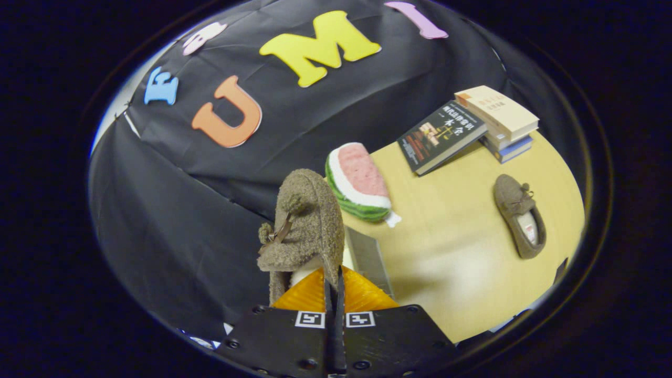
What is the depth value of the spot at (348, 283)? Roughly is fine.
about 107 mm
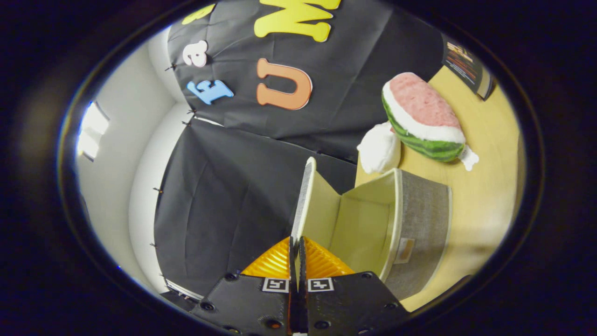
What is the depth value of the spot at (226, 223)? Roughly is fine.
about 880 mm
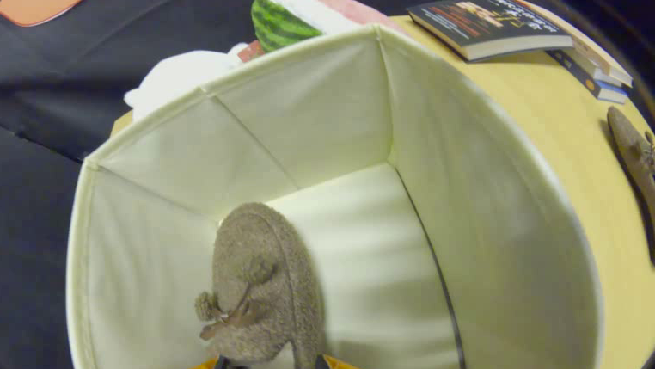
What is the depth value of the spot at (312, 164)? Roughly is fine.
about 210 mm
